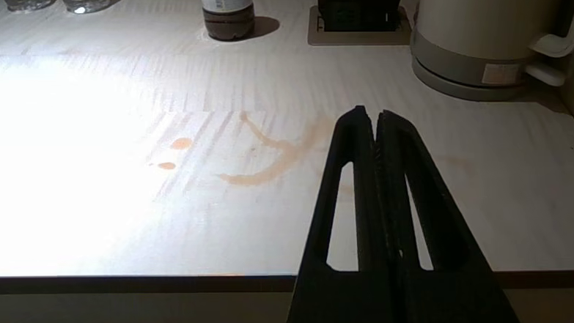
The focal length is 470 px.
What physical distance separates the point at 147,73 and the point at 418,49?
30.7 cm

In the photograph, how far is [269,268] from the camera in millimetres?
343

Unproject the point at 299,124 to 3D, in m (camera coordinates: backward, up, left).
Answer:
(-0.466, 0.036, -0.013)

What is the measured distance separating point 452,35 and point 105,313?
1.273 ft

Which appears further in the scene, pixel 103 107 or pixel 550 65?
pixel 103 107

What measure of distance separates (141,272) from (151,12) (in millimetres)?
463

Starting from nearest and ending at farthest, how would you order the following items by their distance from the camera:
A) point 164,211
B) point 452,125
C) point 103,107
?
point 164,211
point 452,125
point 103,107

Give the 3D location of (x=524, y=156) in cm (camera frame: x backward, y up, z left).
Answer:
(-41.1, 0.5, -21.5)

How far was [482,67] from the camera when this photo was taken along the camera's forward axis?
0.452 metres

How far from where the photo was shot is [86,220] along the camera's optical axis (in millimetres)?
390

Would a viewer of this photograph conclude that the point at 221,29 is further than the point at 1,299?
Yes

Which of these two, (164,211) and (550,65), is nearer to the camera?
(164,211)

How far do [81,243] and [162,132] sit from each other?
0.136m

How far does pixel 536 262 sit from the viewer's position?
32.7 centimetres

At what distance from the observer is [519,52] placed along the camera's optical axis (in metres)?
0.437

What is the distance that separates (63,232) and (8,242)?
0.038 m

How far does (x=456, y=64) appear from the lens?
464 mm

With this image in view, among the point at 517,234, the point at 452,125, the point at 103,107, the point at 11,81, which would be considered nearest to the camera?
the point at 517,234

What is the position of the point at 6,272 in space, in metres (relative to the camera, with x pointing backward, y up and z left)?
(-0.356, -0.077, 0.193)

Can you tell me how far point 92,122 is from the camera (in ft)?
1.602

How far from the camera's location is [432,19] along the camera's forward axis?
470 mm

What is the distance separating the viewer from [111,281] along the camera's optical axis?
0.350 m

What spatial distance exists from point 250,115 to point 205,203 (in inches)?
4.90
